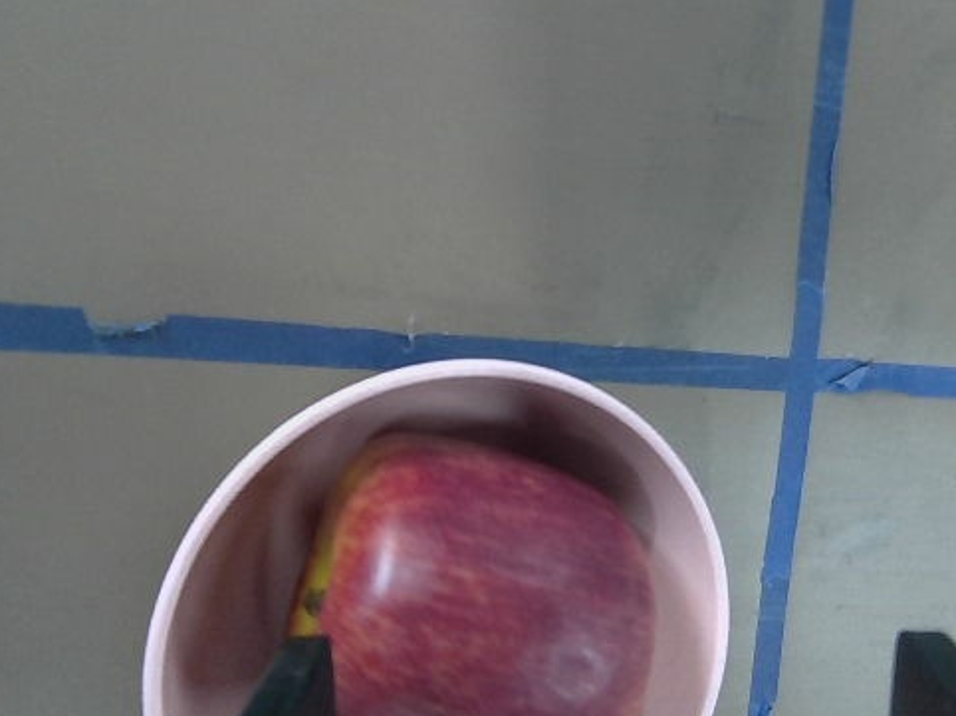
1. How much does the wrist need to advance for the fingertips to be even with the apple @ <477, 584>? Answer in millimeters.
18 mm
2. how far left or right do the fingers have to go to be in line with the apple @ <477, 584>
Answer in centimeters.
2.5 cm to the left
